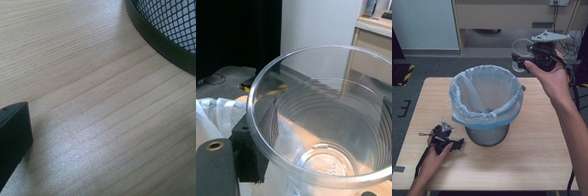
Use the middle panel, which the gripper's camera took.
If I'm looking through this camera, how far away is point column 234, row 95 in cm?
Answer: around 173cm
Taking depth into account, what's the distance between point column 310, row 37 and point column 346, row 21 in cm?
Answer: around 39cm
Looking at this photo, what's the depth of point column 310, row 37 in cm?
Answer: around 167cm
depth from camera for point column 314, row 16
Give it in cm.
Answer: around 154cm
